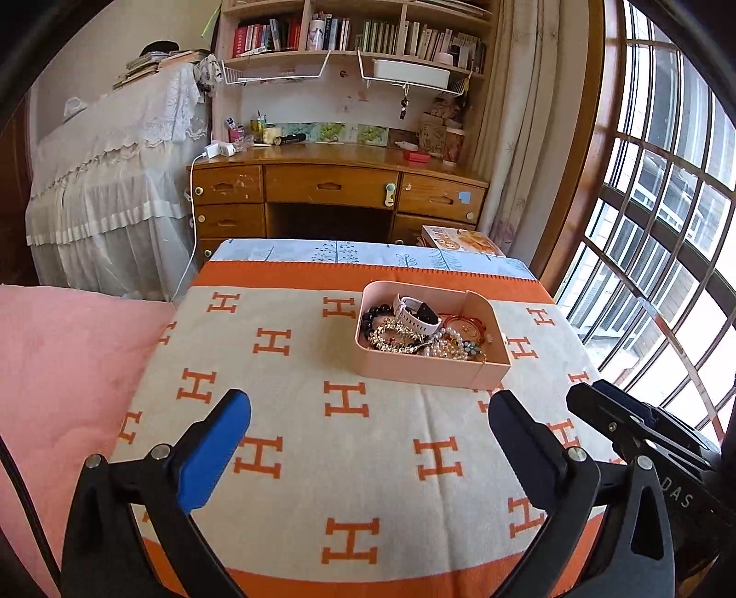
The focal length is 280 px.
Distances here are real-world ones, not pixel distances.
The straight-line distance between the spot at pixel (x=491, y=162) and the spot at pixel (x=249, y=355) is 1.047 m.
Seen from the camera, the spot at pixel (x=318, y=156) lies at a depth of 0.935 m.
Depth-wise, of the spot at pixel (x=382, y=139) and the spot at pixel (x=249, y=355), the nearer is the spot at pixel (x=249, y=355).
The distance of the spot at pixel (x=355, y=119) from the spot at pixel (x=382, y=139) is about 0.182 m.
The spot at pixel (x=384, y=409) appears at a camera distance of 0.287 m.
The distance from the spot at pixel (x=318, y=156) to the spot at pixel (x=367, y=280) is 0.738 m.
